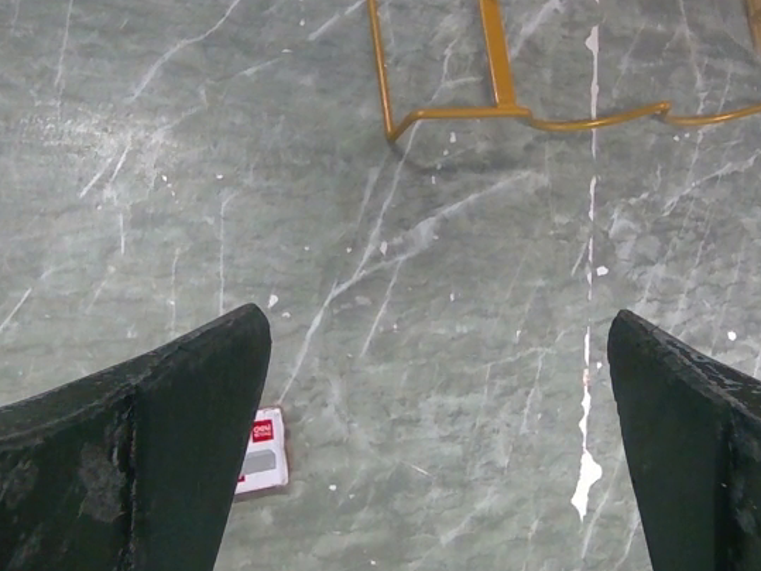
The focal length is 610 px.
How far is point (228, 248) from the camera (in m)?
0.317
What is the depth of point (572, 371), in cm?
37.5
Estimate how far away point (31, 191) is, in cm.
29.0
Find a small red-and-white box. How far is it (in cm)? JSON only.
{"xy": [266, 461], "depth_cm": 29.1}
